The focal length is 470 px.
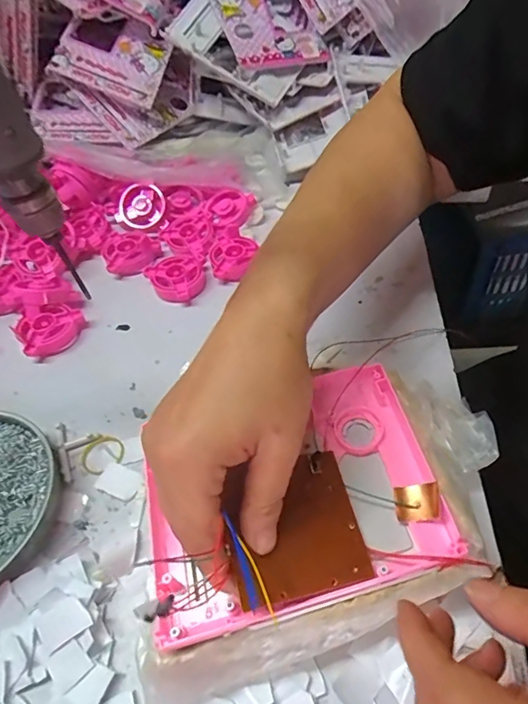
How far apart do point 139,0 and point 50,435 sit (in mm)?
470

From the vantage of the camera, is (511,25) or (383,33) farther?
(383,33)

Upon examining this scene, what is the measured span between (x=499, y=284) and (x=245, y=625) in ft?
3.01

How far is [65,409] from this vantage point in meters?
0.38

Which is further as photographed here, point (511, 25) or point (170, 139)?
point (170, 139)

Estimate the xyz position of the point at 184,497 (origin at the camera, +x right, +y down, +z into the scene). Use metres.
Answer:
(-0.033, 0.061, 0.197)

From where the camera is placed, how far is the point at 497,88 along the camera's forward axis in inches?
9.89

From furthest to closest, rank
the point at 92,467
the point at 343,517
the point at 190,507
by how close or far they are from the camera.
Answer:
1. the point at 92,467
2. the point at 343,517
3. the point at 190,507

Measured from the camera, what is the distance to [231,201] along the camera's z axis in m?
0.49

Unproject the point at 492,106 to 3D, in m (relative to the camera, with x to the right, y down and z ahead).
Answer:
(0.126, -0.134, 0.256)

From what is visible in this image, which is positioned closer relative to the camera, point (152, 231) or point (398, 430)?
point (398, 430)

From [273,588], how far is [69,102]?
633mm

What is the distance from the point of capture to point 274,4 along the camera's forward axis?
566 mm

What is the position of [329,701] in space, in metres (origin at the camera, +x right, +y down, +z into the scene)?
(0.034, 0.181, 0.229)

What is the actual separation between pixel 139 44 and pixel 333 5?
0.22 meters

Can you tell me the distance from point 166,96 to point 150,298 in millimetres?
299

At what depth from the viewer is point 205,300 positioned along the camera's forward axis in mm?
439

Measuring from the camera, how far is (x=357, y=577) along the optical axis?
0.759ft

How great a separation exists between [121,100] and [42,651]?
0.54m

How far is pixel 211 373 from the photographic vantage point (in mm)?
217

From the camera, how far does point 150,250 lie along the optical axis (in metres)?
0.47

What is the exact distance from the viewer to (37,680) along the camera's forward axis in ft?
0.84

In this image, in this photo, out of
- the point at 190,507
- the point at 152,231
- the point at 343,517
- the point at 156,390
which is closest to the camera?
the point at 190,507
